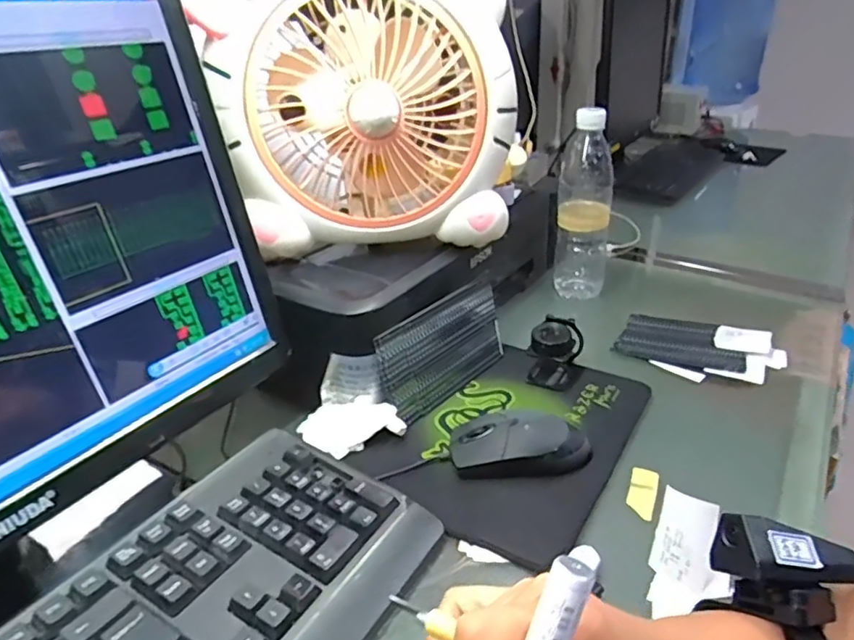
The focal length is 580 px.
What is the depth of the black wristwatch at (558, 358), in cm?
58.5
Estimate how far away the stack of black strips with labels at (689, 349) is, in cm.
63.3
